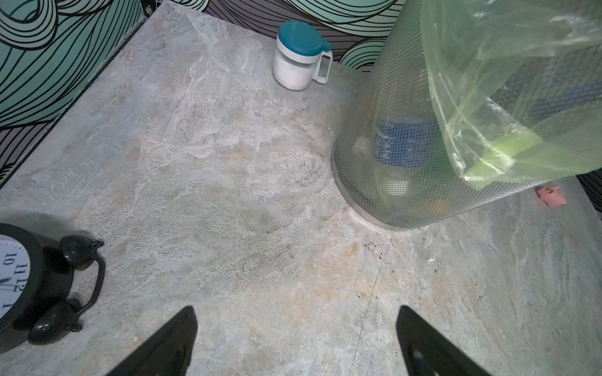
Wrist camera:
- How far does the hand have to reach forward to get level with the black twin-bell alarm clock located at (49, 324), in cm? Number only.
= 6.1
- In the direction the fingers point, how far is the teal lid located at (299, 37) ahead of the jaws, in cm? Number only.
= 38.9
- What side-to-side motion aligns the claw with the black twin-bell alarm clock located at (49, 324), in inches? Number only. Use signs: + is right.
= -8.7
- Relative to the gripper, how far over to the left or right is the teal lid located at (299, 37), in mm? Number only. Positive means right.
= +12
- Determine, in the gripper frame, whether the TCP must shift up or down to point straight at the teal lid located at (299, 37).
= up
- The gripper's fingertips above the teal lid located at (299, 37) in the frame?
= no
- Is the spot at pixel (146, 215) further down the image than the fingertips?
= no
